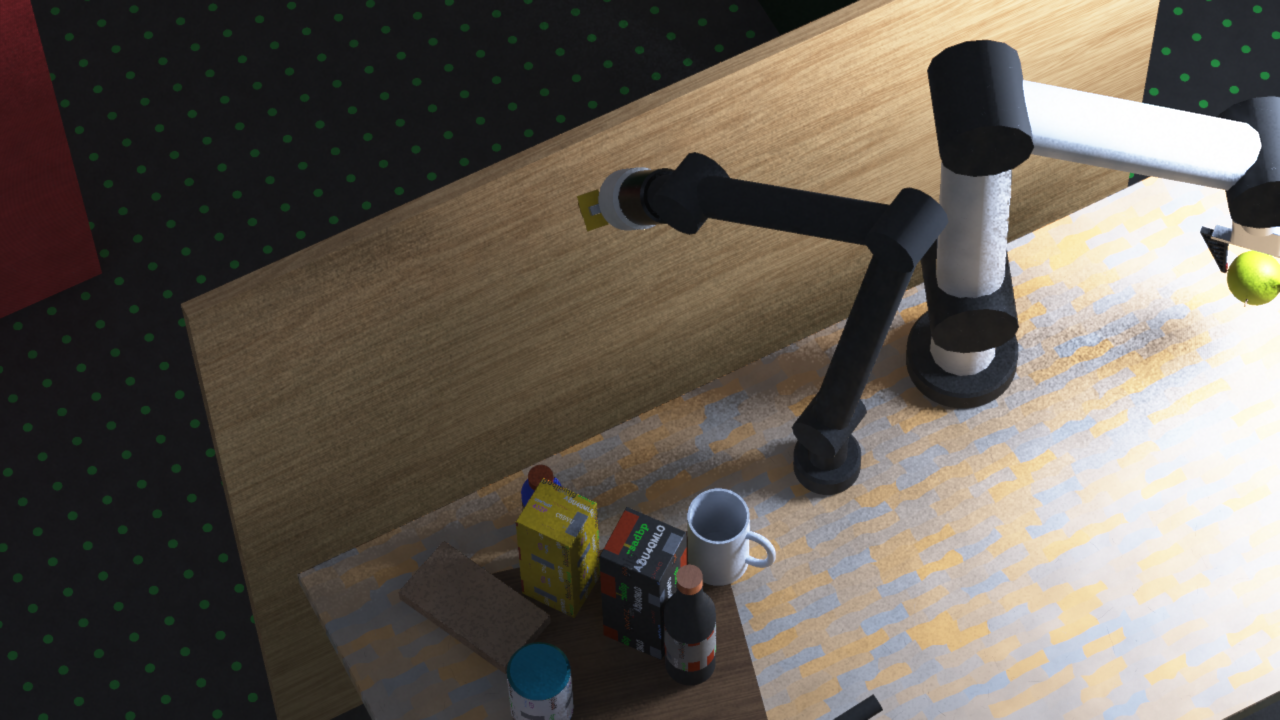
Query: What's the camera depth reading for the mug @ (722, 537)?
Options: 479 cm | 1131 cm | 736 cm | 312 cm
Result: 479 cm
Query: If I'm looking through this camera, how far away is the bottle @ (690, 630)?
Options: 234 cm | 894 cm | 458 cm | 120 cm
Result: 458 cm
Query: how far away is the box @ (640, 580) from the camera in this shot
Options: 189 cm | 456 cm | 293 cm
Result: 456 cm
Query: I need to know: is the point at (671, 582) over 1000 cm from the camera?
Options: No | Yes
Result: No
